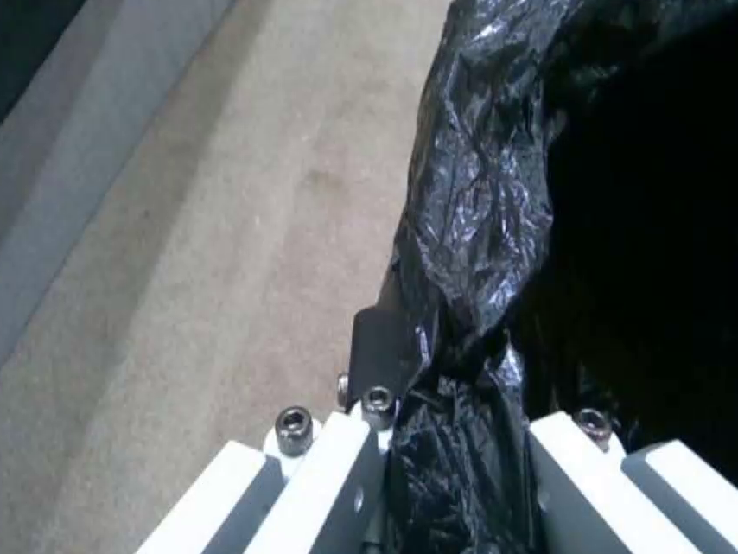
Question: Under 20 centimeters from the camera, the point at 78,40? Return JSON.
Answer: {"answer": false}

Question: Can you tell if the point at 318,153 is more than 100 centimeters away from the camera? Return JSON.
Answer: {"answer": false}

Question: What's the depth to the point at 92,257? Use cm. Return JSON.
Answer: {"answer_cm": 51.5}

